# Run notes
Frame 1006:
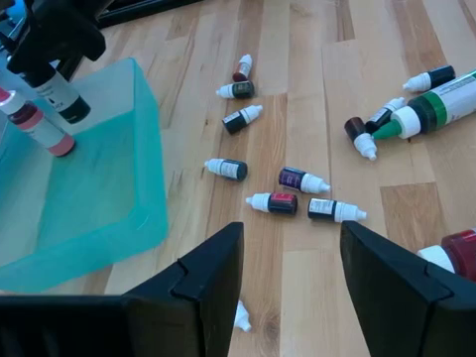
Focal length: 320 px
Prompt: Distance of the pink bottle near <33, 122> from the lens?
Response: About 41.9 centimeters from the camera.

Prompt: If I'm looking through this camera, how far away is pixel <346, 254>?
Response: Around 9.6 centimeters.

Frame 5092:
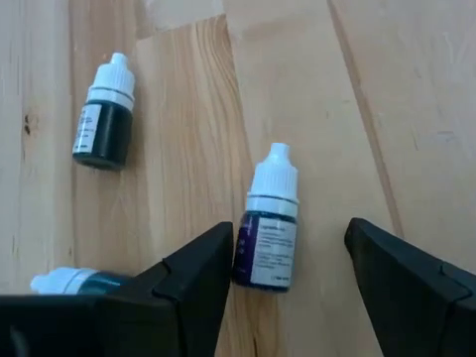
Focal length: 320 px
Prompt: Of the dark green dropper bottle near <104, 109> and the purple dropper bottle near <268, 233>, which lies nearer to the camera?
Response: Looks like the purple dropper bottle.

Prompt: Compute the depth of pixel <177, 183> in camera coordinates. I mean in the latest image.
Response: Pixel <177, 183> sits about 11.8 centimeters away.

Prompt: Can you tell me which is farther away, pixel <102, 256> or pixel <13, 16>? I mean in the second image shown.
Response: Probably pixel <13, 16>.

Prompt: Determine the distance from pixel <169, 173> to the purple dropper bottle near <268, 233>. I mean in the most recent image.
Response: It comes to 4.5 centimeters.

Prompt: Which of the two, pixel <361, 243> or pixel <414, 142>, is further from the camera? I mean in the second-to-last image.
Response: Pixel <414, 142>, I'd say.

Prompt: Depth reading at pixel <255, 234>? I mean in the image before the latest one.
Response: Somewhere near 29.6 centimeters.

